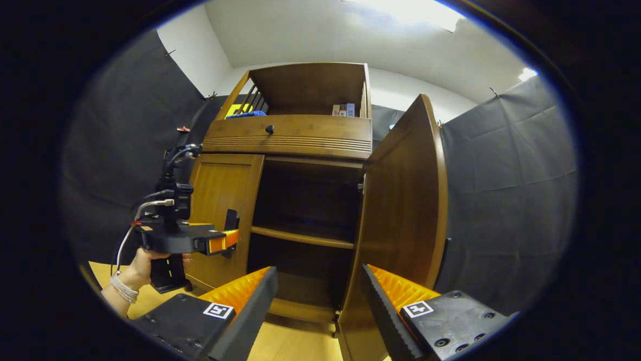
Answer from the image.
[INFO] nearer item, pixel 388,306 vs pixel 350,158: pixel 388,306
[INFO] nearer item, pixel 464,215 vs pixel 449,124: pixel 464,215
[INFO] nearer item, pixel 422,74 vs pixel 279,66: pixel 279,66
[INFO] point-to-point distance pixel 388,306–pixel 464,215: 91 cm
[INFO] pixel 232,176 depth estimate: 44 cm
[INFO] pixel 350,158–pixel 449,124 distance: 97 cm
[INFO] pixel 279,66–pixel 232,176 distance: 64 cm
